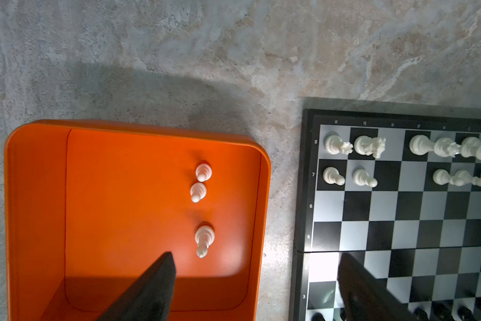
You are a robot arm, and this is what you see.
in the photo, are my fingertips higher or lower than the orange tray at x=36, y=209 Lower
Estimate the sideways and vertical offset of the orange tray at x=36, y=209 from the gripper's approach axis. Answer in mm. Left: 174 millimetres, down: 29 millimetres
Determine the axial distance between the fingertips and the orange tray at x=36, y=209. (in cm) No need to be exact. 7 centimetres
